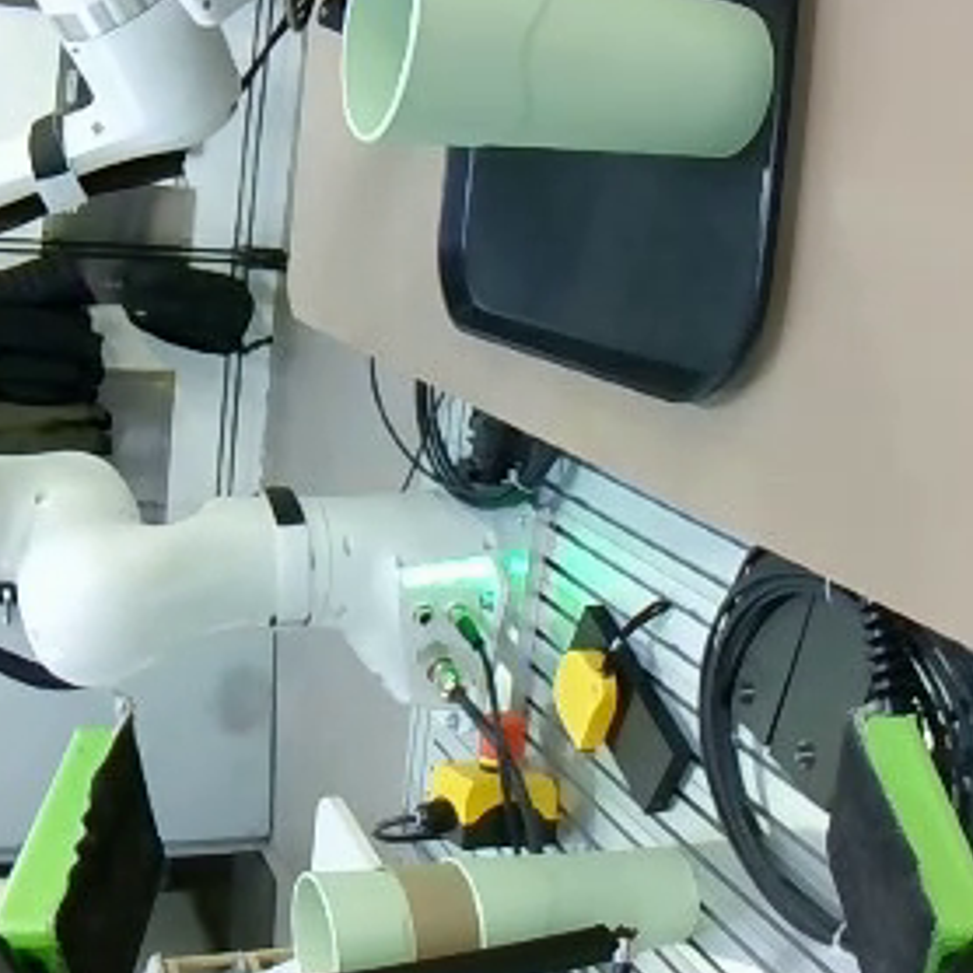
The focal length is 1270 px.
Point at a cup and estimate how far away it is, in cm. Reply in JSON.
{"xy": [481, 36], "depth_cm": 43.3}
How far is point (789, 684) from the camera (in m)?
0.689
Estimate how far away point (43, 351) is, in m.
3.944
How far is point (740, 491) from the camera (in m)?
0.513
